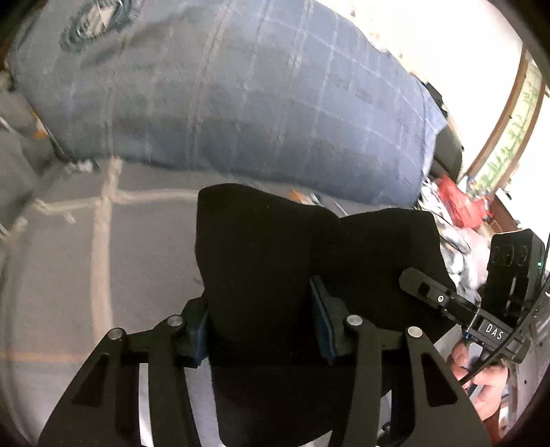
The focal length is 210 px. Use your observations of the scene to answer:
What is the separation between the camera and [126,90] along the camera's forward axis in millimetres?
234

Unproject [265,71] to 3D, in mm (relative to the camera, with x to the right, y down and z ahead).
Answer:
(-1, -274, 306)

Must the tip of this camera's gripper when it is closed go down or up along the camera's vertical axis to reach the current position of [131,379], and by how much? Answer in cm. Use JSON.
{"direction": "down", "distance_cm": 2.4}

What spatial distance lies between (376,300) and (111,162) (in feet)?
1.33

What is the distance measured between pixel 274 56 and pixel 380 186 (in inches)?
17.99

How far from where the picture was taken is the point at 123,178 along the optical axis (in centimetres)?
26.8

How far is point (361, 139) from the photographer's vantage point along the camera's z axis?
44.7 cm

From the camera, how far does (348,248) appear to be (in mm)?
142

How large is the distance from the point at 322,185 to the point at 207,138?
0.29m

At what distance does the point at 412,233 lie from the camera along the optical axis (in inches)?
6.08

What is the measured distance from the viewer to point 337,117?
0.40 m

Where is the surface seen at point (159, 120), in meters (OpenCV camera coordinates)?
(-0.175, -0.171, 0.286)

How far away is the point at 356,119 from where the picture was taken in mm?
417

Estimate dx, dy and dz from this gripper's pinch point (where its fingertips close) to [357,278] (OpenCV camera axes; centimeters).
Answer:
(6.6, 0.4, 0.7)

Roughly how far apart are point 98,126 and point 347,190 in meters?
0.57

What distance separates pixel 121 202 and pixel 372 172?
56.7 centimetres

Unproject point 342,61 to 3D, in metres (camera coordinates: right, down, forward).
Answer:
(0.169, -0.359, 0.337)

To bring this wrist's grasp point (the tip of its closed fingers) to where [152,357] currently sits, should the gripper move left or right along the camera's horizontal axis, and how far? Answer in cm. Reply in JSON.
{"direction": "left", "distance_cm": 3.9}

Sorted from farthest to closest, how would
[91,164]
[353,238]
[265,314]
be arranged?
[91,164] > [353,238] > [265,314]

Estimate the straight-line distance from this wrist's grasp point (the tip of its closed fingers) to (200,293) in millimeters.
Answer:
102

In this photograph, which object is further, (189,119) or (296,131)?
(296,131)

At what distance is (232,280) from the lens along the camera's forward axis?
0.10m

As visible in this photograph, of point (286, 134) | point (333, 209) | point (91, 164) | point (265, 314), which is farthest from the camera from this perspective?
point (333, 209)

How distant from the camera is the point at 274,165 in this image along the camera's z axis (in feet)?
1.38

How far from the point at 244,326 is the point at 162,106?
34.2cm

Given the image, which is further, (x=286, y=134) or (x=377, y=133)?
(x=377, y=133)

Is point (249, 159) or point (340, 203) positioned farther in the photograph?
point (340, 203)
